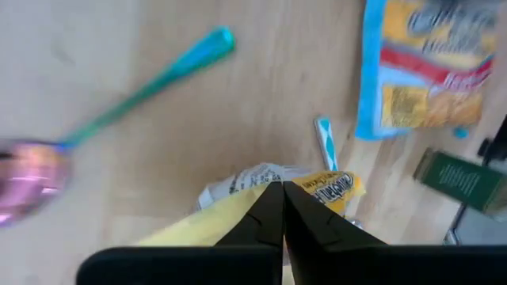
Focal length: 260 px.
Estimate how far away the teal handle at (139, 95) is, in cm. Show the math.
Actual span: about 13.8 cm
Endpoints: (64, 146), (232, 34)
Span in the image = sqrt((232 - 64)^2 + (146 - 34)^2) = 202 px
Depth = focal length * actual span / span in the image = 260 * 13.8 / 202 = 17.8 cm
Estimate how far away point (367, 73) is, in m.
0.210
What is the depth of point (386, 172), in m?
0.294
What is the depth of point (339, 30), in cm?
21.0
